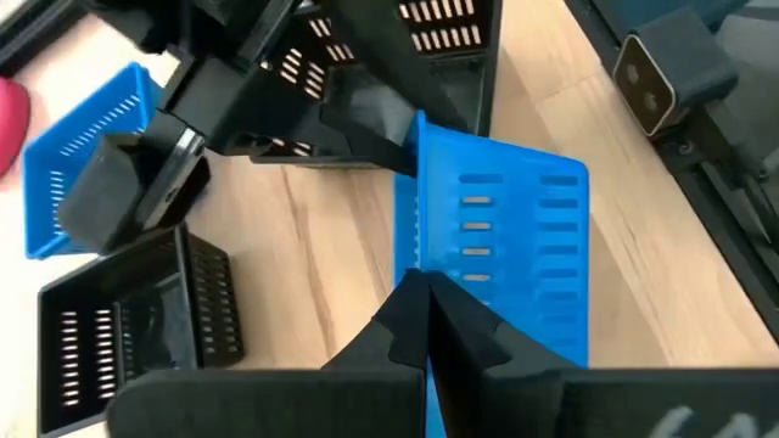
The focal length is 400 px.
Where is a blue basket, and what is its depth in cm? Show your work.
Position in the image: (117, 110)
Edge pixels: (27, 255), (119, 72)
Span in the image = sqrt((119 - 27)**2 + (255 - 72)**2) = 205 px
True span ~ 16.8 cm
Depth = focal length * true span / span in the image = 400 * 16.8 / 205 = 32.8 cm
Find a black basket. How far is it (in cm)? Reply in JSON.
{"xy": [139, 312], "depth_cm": 34.3}
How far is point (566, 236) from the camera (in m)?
0.128
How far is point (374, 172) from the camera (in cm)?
28.1
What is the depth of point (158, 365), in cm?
32.4
